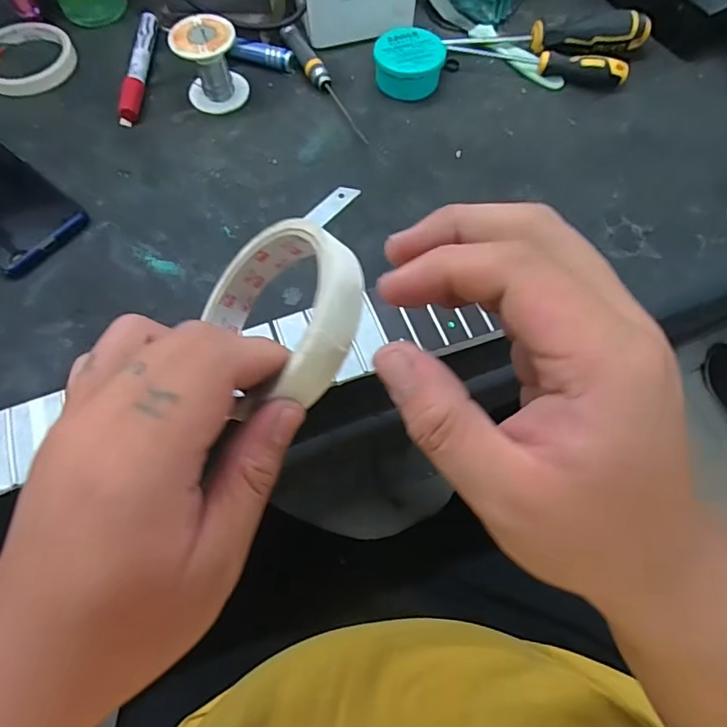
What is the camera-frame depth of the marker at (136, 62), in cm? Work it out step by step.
Edges: (150, 11), (124, 127)
True span parallel to the image plane ≈ 11.3 cm
Span in pixels = √((150 − 124)² + (127 − 11)²) = 119 px
Focal length ≈ 480 px
Distance = focal length × true span / span in pixels = 480 × 11.3 / 119 = 45.6 cm
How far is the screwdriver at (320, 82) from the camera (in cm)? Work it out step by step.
Edges: (289, 24), (365, 144)
True span parallel to the image plane ≈ 13.2 cm
Span in pixels = √((365 − 289)² + (144 − 24)²) = 142 px
Distance = focal length × true span / span in pixels = 480 × 13.2 / 142 = 44.6 cm
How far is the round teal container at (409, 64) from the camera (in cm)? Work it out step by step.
Edges: (409, 27), (409, 102)
True span parallel to the image plane ≈ 6.9 cm
Span in pixels = 102 − 27 = 75 px
Distance = focal length × true span / span in pixels = 480 × 6.9 / 75 = 44.2 cm
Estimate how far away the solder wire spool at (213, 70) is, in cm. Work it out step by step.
Edges: (195, 14), (228, 113)
True span parallel to the image plane ≈ 9.4 cm
Span in pixels = √((228 − 195)² + (113 − 14)²) = 104 px
Distance = focal length × true span / span in pixels = 480 × 9.4 / 104 = 43.4 cm
